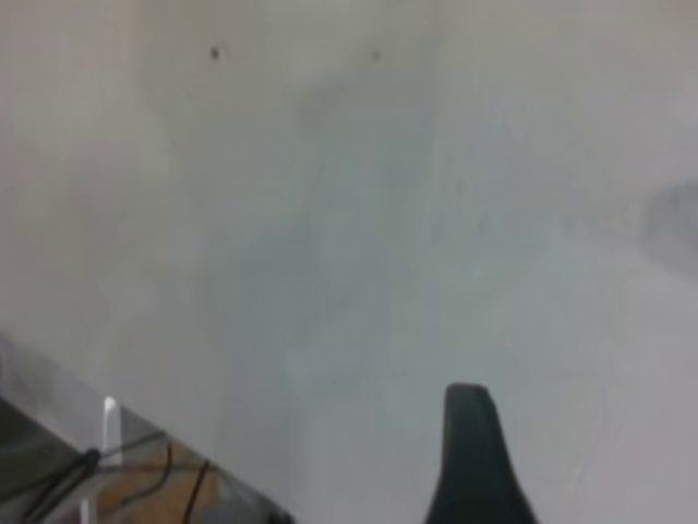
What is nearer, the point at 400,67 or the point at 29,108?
the point at 400,67

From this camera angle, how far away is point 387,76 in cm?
25.9

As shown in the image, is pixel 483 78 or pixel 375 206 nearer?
pixel 483 78

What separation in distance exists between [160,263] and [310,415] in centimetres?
11.8

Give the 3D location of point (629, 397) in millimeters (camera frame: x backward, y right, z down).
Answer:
(-245, 105, 48)

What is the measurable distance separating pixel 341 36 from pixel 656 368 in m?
0.171

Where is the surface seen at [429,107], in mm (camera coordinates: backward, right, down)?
(-253, 33, -61)

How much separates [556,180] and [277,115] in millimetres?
125

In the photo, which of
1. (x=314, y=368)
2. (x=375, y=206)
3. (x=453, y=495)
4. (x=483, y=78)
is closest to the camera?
(x=453, y=495)

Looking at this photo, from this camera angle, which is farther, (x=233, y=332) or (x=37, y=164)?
(x=37, y=164)

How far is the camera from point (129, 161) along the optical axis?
14.06 inches

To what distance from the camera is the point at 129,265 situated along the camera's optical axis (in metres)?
0.385

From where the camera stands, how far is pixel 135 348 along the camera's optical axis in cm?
40.7

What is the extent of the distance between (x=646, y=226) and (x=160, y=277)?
0.829 ft

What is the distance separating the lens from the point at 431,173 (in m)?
0.261

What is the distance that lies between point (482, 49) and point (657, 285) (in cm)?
10.1

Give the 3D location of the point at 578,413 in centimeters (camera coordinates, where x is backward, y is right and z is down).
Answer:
(-25.8, 9.1, 5.6)

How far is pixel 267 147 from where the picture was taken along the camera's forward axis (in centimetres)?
30.3

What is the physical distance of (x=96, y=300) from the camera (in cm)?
41.4

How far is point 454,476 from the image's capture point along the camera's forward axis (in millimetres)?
93

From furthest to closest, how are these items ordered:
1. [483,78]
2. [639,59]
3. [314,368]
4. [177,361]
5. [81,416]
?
[81,416] > [177,361] > [314,368] > [483,78] > [639,59]

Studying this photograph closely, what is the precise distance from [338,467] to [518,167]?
0.601 feet

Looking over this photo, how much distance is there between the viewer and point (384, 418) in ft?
1.030
